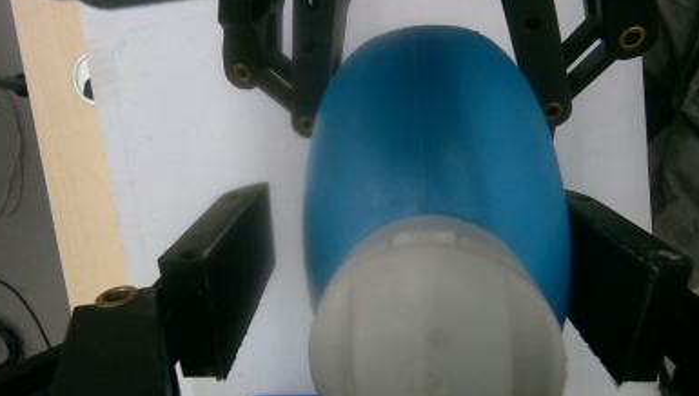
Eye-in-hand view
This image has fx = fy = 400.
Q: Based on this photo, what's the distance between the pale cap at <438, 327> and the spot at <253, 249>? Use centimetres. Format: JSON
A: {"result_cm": 8.3}
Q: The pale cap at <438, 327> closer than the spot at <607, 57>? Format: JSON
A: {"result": true}
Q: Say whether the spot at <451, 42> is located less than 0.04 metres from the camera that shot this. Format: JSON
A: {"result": false}
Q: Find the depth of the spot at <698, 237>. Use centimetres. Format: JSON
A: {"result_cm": 40.9}
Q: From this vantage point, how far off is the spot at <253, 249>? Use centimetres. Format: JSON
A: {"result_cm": 11.0}
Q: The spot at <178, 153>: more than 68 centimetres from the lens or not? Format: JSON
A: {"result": false}
